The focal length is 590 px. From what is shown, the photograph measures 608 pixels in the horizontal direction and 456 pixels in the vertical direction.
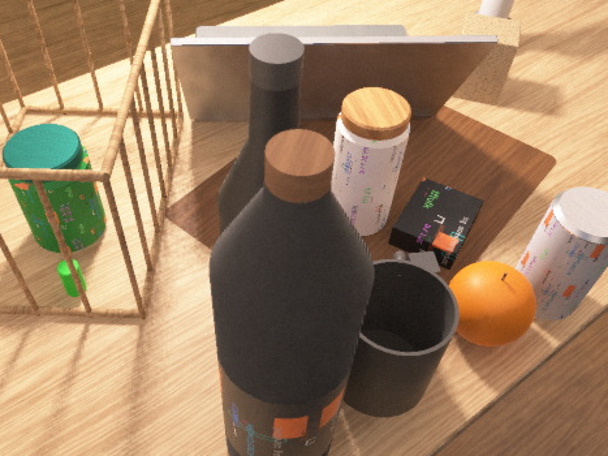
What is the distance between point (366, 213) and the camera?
605mm

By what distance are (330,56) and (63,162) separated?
0.908 ft

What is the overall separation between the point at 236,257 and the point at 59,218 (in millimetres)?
339

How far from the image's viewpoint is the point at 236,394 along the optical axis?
1.167 feet

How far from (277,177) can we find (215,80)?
0.418 meters

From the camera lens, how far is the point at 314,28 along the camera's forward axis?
89.3cm

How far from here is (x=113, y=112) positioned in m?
0.745

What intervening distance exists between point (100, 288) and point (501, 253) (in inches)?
16.44

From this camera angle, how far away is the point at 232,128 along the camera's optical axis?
0.748 meters

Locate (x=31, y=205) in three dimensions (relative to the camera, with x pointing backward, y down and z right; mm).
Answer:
(-540, -22, -257)

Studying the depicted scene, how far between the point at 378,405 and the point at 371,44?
0.334 meters

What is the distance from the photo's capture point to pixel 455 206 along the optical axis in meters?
0.639

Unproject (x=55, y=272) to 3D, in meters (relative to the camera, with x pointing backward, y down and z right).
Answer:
(-0.581, 0.045, -0.253)

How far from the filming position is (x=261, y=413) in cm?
35.5

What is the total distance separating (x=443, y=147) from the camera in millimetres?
745

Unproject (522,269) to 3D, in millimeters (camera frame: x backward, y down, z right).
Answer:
(-568, 39, 206)

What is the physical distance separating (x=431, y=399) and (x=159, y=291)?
277 millimetres

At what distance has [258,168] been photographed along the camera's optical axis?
1.201ft
